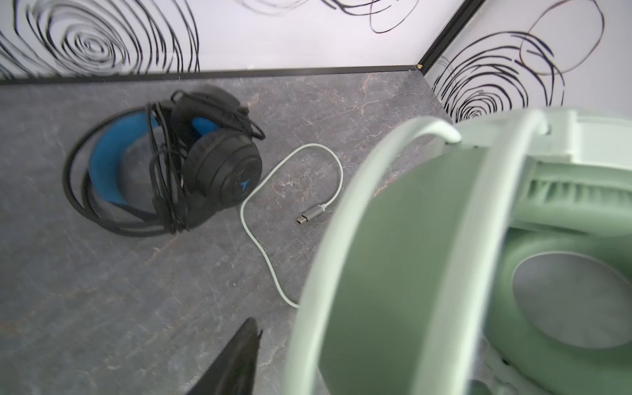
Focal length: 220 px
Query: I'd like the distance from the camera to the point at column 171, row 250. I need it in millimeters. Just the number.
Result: 288
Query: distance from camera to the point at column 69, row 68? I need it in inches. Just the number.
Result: 13.7
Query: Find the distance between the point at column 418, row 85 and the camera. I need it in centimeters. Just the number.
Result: 60.0
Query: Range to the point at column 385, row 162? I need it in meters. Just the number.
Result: 0.062
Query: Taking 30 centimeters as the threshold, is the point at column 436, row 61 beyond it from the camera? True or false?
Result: True
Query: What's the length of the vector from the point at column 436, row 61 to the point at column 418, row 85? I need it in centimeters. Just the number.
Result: 12.4
